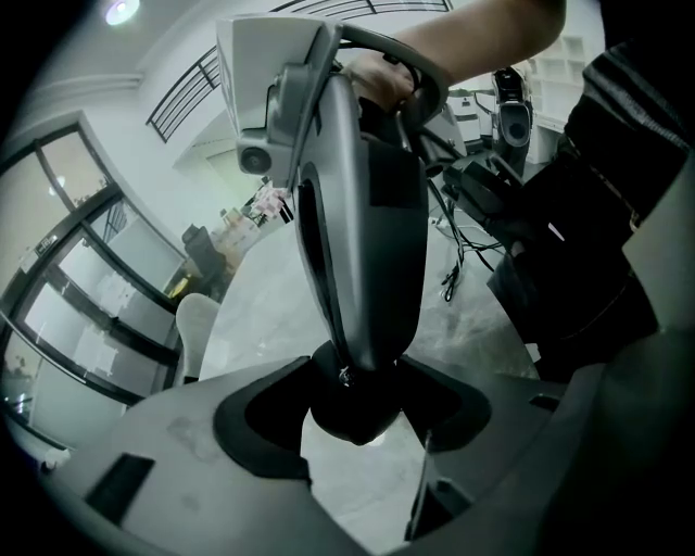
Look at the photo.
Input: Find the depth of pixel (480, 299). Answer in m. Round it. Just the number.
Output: 0.20
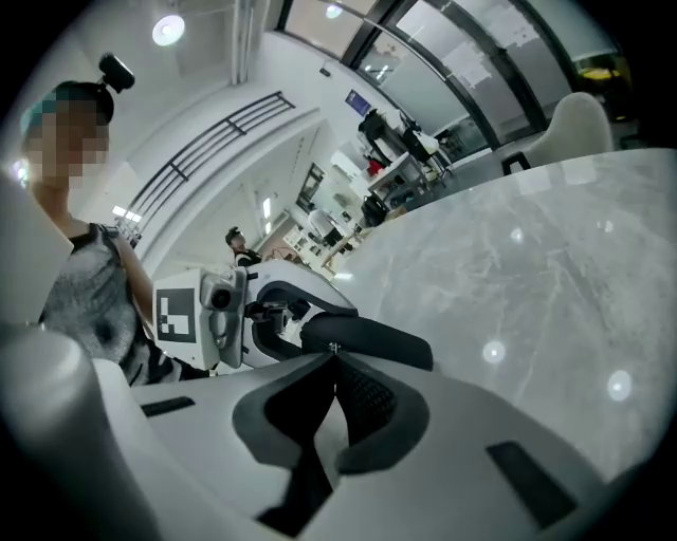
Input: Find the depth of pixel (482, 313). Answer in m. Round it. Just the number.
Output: 0.16
